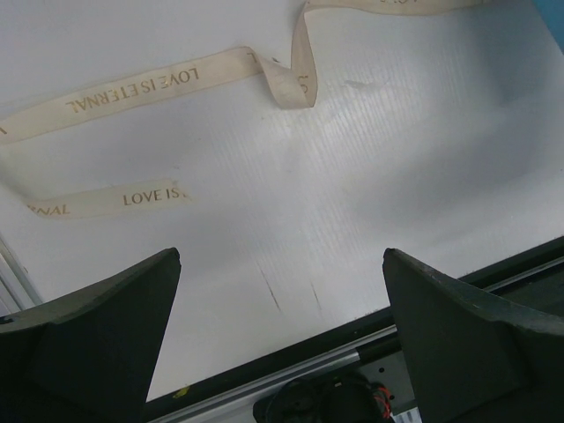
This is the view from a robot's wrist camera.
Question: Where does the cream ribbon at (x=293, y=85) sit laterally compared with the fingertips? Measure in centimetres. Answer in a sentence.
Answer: The lateral offset of the cream ribbon at (x=293, y=85) from the gripper fingertips is 1 cm to the right.

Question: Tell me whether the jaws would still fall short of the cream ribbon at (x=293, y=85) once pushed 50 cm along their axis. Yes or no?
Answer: No.

